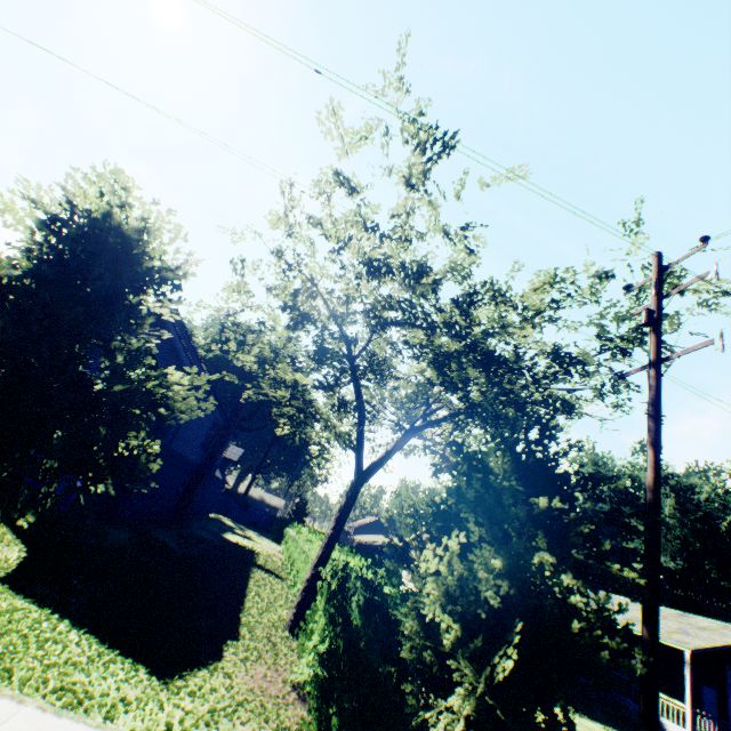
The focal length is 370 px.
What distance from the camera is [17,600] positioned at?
7992 mm

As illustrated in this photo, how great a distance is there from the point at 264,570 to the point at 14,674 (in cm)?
1408

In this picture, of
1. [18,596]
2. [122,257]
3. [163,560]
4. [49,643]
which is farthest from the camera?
[163,560]

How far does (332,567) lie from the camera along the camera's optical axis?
39.5 ft

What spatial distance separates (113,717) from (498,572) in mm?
6573

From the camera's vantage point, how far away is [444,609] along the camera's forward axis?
4.93 meters

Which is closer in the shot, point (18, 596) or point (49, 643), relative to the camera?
point (49, 643)

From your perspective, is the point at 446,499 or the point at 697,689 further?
the point at 697,689

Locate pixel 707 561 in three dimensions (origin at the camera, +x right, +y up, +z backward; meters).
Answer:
(50.31, -28.81, -53.75)

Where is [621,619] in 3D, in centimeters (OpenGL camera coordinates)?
(1589, -1575, -2266)

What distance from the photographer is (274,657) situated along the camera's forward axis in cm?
955

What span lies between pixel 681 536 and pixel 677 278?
69.3 meters

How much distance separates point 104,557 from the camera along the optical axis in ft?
37.9

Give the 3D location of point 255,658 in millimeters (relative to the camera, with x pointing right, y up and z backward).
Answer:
(-2822, -7502, -9359)

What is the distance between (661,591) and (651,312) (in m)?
87.3

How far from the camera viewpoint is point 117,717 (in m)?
5.91

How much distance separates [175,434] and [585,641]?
17200mm

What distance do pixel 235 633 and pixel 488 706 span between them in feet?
28.7

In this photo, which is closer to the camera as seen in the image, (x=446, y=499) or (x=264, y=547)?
(x=446, y=499)

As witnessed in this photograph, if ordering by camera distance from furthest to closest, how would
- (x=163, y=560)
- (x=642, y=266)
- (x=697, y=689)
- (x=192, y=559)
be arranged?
(x=697, y=689), (x=192, y=559), (x=163, y=560), (x=642, y=266)

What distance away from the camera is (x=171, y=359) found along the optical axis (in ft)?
53.9

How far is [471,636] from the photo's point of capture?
168 inches

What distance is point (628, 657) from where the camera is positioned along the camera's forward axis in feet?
74.3
